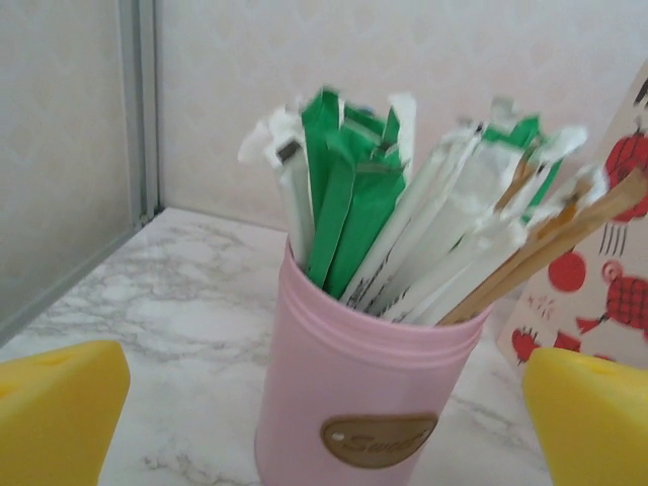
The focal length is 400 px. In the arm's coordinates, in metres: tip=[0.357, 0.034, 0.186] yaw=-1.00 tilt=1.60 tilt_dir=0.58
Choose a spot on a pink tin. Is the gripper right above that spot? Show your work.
Pink tin: pixel (354, 395)
Going straight down, the gripper lands: below the picture
Error right in the picture: about 0.021 m
Error up in the picture: about 0.048 m
Picture right, in the arm's axes = (cos(yaw), sin(yaw)) = (cos(-1.00), sin(-1.00)) = (0.540, -0.841)
Picture up, in the arm's axes = (-sin(yaw), cos(yaw)) = (0.841, 0.540)
Move = error right * picture right + error up * picture up = 0.021 * (0.540, -0.841) + 0.048 * (0.841, 0.540) = (0.052, 0.008) m
Target = tip + move = (0.357, 0.034) + (0.052, 0.008) = (0.409, 0.042) m
Length of the move = sqrt(0.052^2 + 0.008^2) = 0.053 m
Lined up (within 0.02 m)? 0.053 >= 0.02, so no
